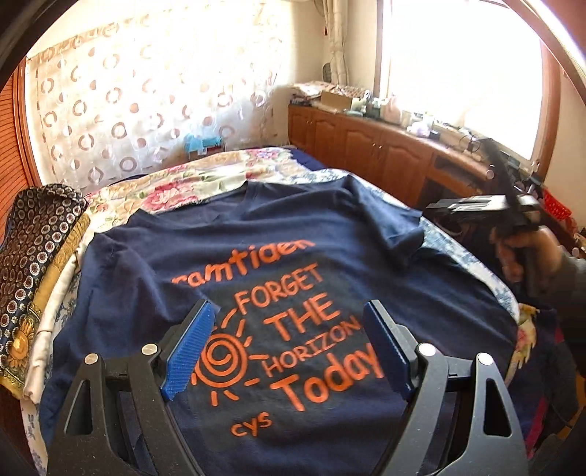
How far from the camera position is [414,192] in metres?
1.222

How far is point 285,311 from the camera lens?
20.9 centimetres

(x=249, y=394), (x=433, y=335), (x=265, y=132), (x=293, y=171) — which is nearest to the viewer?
(x=249, y=394)

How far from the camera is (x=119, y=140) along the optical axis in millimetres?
1334

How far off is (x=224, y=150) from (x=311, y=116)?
0.818m

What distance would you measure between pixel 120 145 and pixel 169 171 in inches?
33.47

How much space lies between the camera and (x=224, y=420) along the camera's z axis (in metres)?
0.128

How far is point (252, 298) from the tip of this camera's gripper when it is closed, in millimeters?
96

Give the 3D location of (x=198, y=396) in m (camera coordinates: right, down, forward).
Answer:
(-0.071, 0.120, 0.140)

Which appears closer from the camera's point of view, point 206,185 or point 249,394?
point 249,394

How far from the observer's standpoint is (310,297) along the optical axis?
22.2cm

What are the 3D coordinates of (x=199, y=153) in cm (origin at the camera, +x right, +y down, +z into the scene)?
(-72.2, -75.3, 164.4)

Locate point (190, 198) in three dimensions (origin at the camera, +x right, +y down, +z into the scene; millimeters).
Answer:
(-419, -206, 900)

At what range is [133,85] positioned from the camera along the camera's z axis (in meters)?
1.128

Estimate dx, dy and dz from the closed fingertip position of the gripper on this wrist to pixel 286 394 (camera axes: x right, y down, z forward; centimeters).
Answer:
(0.0, 8.1, 1.8)

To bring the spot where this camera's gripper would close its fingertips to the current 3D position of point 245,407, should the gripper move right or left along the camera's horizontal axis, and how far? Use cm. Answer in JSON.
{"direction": "left", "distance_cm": 3.1}

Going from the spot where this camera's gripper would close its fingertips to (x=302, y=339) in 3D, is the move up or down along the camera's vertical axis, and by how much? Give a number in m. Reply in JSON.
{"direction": "down", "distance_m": 0.048}

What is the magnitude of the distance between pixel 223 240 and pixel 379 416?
0.839 feet

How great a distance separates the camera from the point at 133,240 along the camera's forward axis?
0.268 m

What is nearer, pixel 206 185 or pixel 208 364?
pixel 208 364

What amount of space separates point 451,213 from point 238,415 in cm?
32.6

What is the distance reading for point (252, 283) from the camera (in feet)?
0.765

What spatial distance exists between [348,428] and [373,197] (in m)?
0.358

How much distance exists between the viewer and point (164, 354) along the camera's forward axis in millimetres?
67

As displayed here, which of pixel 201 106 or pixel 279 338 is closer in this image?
pixel 279 338

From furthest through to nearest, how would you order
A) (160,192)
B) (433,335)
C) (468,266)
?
(160,192) > (468,266) > (433,335)

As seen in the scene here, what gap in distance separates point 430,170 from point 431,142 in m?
0.190
